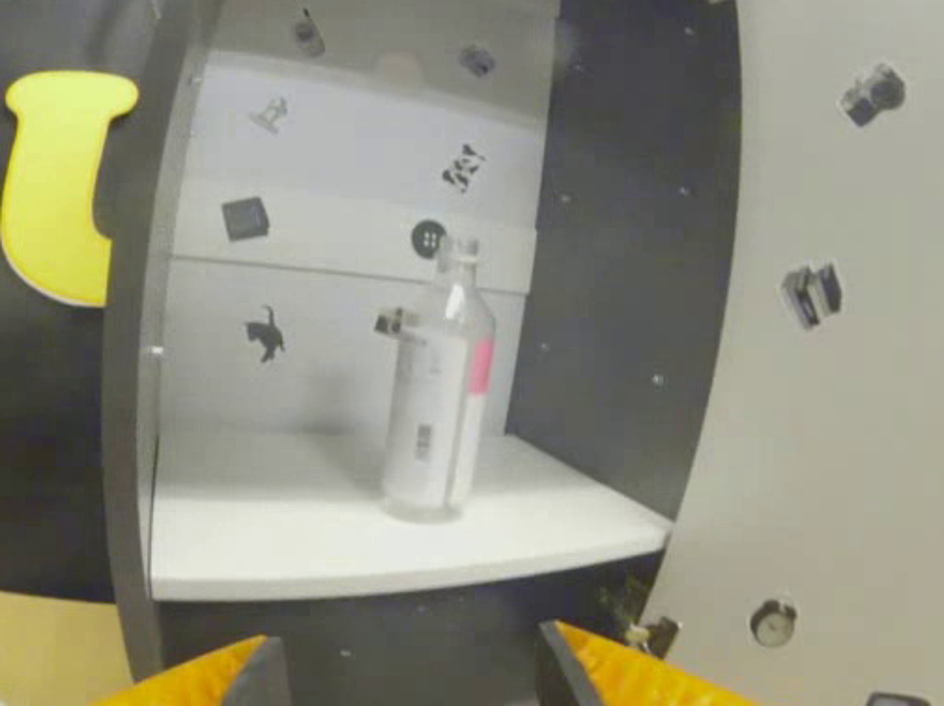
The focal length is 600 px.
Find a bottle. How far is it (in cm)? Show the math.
Position in the image: (443, 329)
Endpoints: (395, 379), (488, 379)
Size in pixels = 488 − 395 = 93 px
Real size ≈ 6.0 cm
Depth = focal length × real size ÷ size in pixels = 600 × 6.0 ÷ 93 = 38.7 cm
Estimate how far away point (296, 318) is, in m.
0.563
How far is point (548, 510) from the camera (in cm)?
42.9
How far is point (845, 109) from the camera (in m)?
0.269
